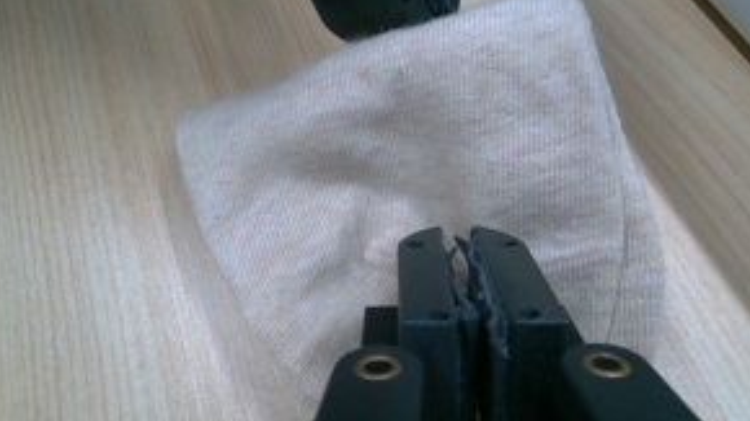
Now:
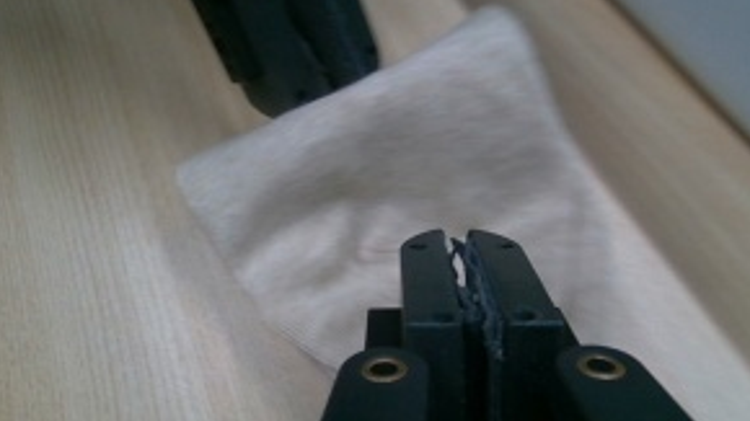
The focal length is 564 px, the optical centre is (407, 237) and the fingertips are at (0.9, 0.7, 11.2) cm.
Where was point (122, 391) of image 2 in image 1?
[69, 403]
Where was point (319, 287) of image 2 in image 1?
[314, 286]
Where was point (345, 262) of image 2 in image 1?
[347, 260]
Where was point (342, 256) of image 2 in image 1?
[344, 252]
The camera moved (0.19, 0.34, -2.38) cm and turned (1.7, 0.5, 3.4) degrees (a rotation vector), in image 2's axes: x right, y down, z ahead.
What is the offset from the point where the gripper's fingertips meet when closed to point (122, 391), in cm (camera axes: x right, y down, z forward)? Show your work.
In image 1: (69, 403)
Lens distortion: small
Corrected for the turn = (69, 403) rotated by (-1.7, -0.5, -3.4) degrees = (70, 443)
Disparity in x = 70 − 122 = -52 px
Pixels from centre = 70 − 407 = -337 px
Depth = (focal length × move right − pixels from centre × move ahead) / disparity = (564 × 0.19 − (-337) × (-2.38)) / (-52) = (107.16 − 802.06) / (-52) = -694.9 / (-52) = 13.4 cm
Right of the camera = (x − centre x) × depth / focal length = (122 − 407) × 13.4 / 564 = -6.8 cm
Down from the camera = (y − centre y) × depth / focal length = (391 − 237) × 13.4 / 564 = 3.7 cm
From the fingertips = (right, down, depth) − fingertips = (-6.8, 3.7, 13.4) − (0.9, 0.7, 11.2) = (-7.7, 3.0, 2.2) cm
Between the fingers? no
